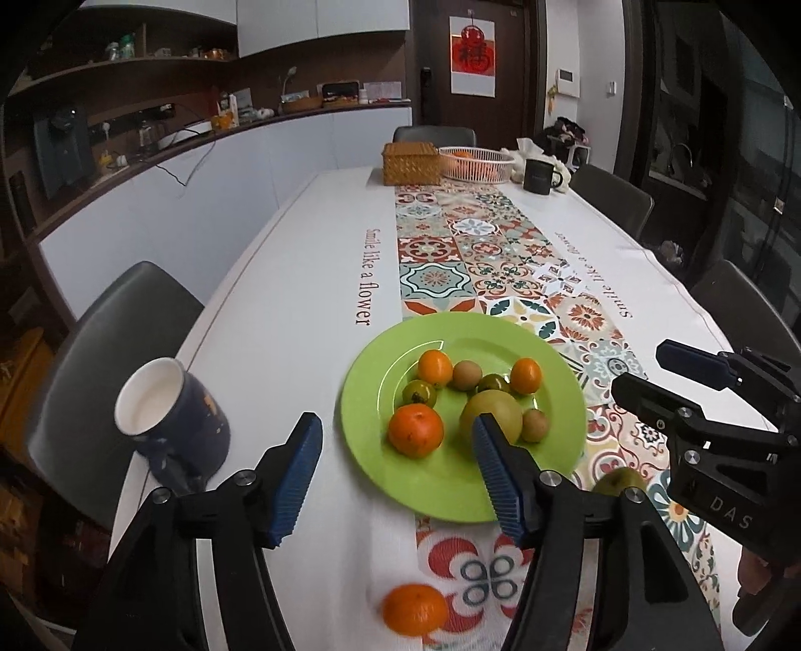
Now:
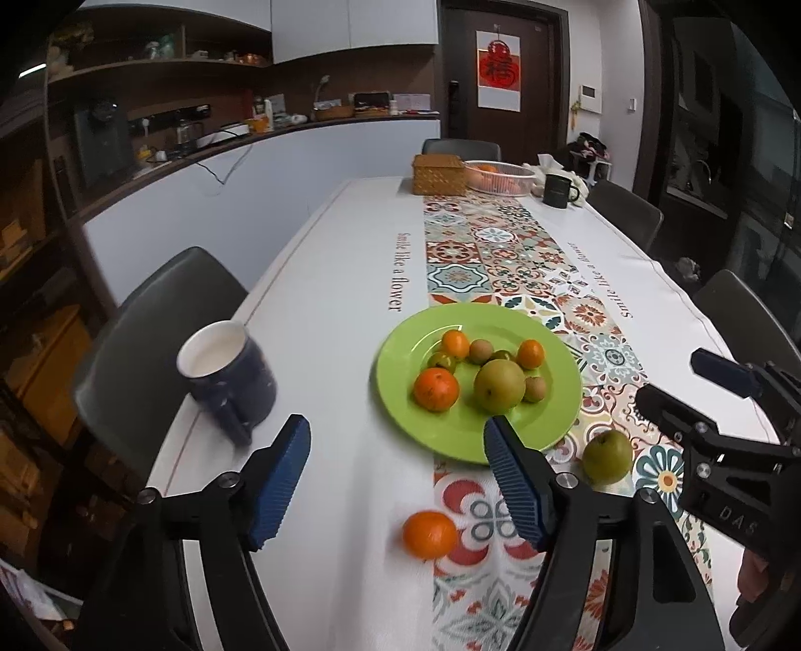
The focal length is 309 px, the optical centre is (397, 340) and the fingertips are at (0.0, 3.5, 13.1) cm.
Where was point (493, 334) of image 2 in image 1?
[479, 350]
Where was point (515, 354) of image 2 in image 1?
[508, 378]
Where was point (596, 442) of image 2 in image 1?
[607, 482]
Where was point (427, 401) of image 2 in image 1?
[404, 446]
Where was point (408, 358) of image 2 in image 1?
[380, 389]
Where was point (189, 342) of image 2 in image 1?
[126, 388]
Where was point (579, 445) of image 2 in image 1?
[585, 482]
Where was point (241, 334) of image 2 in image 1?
[178, 376]
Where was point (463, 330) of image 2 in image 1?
[444, 348]
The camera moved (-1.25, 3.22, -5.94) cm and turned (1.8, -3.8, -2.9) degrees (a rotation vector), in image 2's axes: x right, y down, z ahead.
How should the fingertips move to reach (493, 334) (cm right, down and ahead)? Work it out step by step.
In image 1: (479, 350)
Lens distortion: small
With the camera's turn undone = (479, 350) rotated by (-1.8, 3.8, 2.9) degrees = (501, 365)
Parallax in y = 365 - 334 = 31 px
Pixels from centre = 365 - 340 = 25 px
Depth = (focal length * move down - pixels from centre * move ahead) / parallax = (309 * 3.22 - 25 * (-5.94)) / 31 = (994.98 - (-148.5)) / 31 = 1143.48 / 31 = 36.9 cm
Right of the camera ~ 11.9 cm
Down from the camera ~ -0.7 cm
From the fingertips = (right, down, depth) - fingertips = (11.9, -0.7, 36.9) - (0.0, 3.5, 13.1) = (11.9, -4.2, 23.8) cm
Would closing now pinch that exact spot? no
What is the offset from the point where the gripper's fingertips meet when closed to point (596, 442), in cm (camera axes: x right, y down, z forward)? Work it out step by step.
In image 1: (607, 482)
Lens distortion: too large to triangulate
Estimated depth ~ 21.8 cm
Right of the camera ~ 17.5 cm
Down from the camera ~ 8.9 cm
From the fingertips = (right, down, depth) - fingertips = (17.5, 8.9, 21.8) - (0.0, 3.5, 13.1) = (17.5, 5.4, 8.7) cm
Would closing now pinch that exact spot? no
